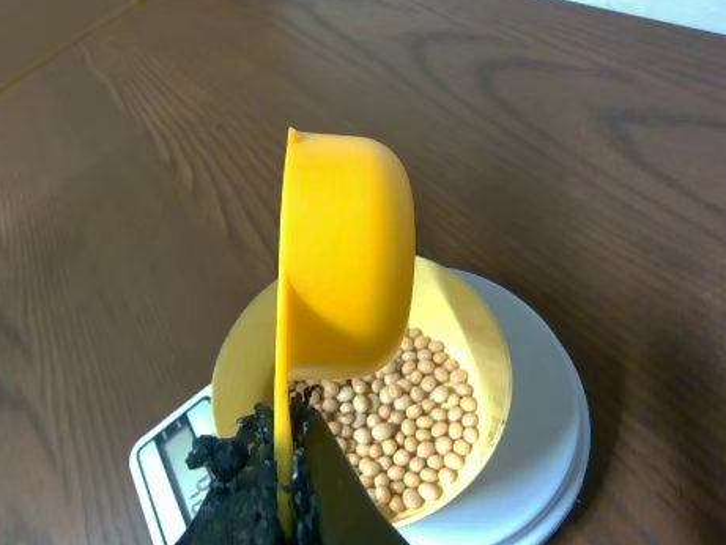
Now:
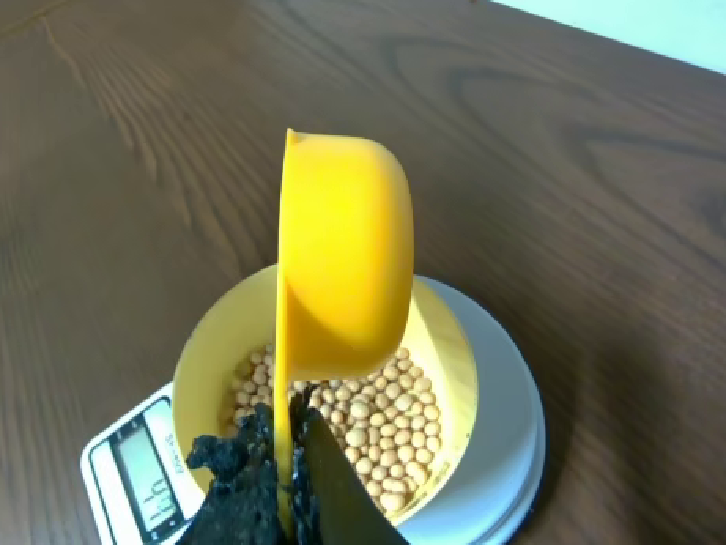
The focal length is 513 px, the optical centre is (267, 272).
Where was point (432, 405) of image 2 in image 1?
[469, 396]
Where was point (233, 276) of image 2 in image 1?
[267, 277]
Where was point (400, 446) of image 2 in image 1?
[437, 438]
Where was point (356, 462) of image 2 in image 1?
[394, 453]
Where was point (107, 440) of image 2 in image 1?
[153, 440]
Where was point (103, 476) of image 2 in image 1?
[150, 475]
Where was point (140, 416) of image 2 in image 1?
[184, 416]
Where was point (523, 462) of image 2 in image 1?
[566, 452]
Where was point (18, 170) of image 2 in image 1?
[62, 188]
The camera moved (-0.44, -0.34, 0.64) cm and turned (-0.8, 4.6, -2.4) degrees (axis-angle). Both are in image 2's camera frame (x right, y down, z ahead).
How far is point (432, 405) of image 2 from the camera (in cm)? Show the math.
Match in image 1: (469, 396)
Lens distortion: small
With the camera's turn undone = (469, 396) rotated by (0.8, -4.6, 2.4) degrees = (417, 392)
Shift in x = 417 - 432 = -15 px
Pixels from centre = 417 - 267 = 150 px
Depth = (focal length · move right - pixels from centre · move ahead) / shift = (513 · (-0.44) - 150 · 0.64) / (-15) = (-225.72 - 96) / (-15) = -321.72 / (-15) = 21.4 cm
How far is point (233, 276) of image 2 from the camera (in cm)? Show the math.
Match in image 1: (267, 277)
Lens distortion: small
With the camera's turn undone = (267, 277) rotated by (0.8, -4.6, 2.4) degrees = (226, 269)
Shift in x = 226 - 233 = -7 px, too small to triangulate
Estimated depth ≈ 35.1 cm
